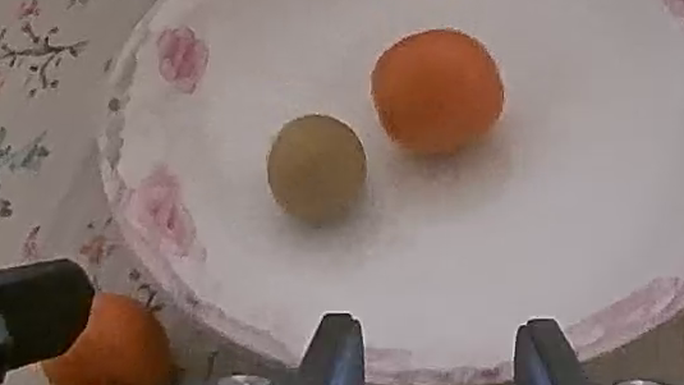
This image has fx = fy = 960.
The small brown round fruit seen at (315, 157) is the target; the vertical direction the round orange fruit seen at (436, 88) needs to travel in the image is down.
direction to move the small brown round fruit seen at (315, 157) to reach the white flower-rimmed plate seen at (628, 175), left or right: right
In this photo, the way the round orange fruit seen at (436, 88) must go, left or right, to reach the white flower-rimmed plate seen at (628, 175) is right.
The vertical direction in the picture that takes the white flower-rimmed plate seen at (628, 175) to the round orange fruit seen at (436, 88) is up.
